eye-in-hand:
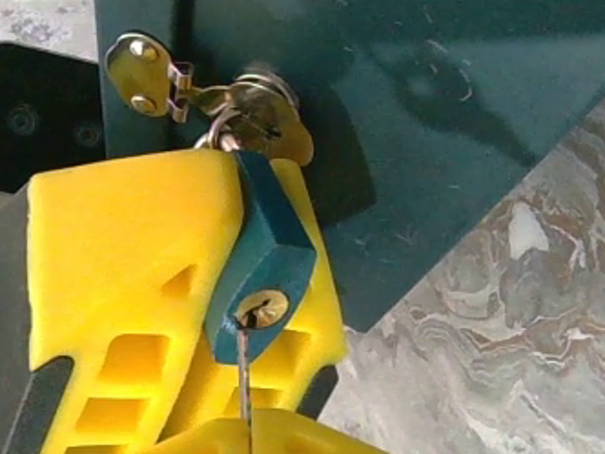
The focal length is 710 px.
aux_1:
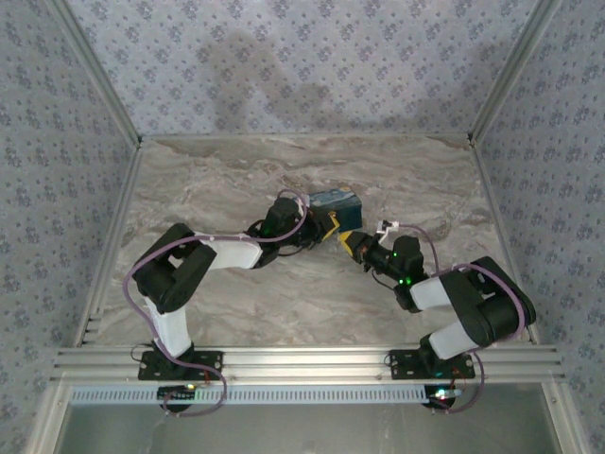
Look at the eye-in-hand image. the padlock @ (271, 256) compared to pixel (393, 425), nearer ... the padlock @ (271, 256)
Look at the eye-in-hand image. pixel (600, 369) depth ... 201 mm
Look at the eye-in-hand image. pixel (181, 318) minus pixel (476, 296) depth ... -158 mm
